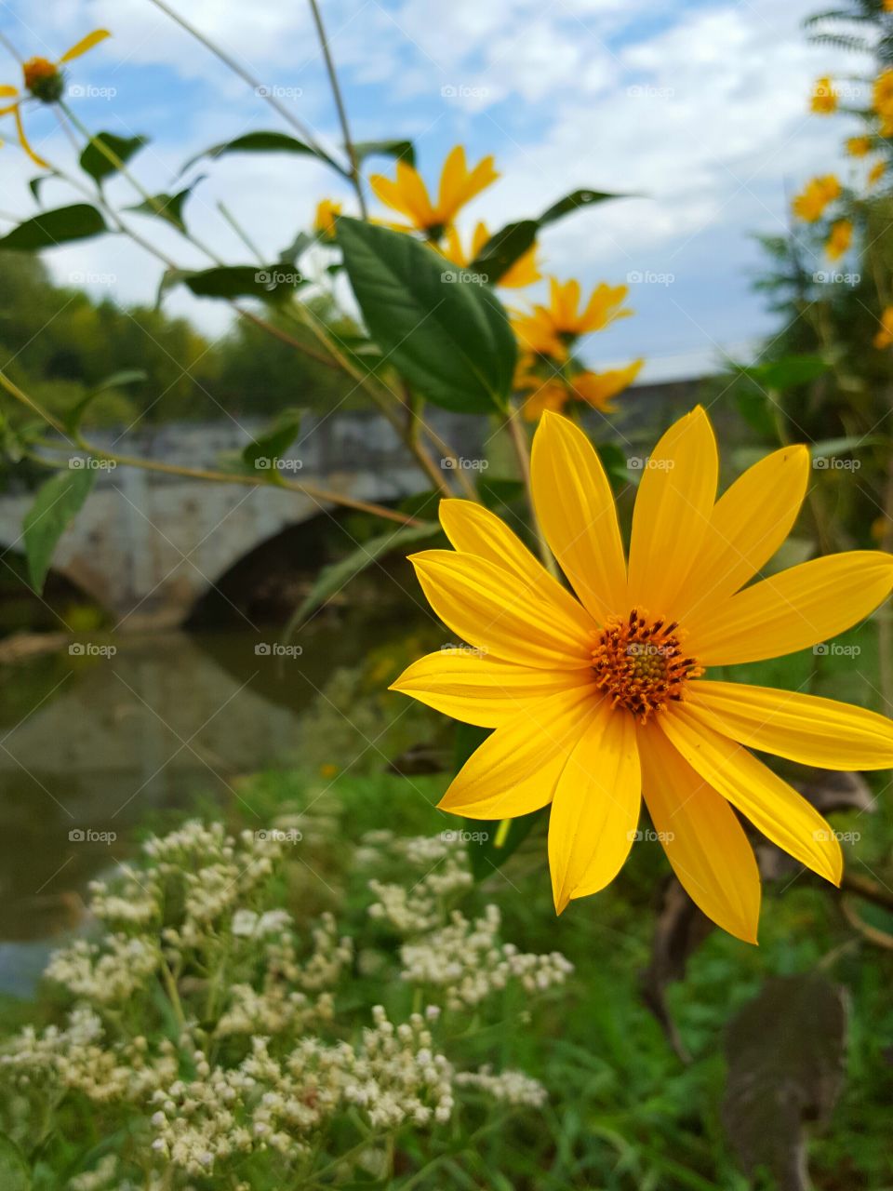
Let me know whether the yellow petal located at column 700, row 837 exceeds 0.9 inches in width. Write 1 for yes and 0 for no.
0
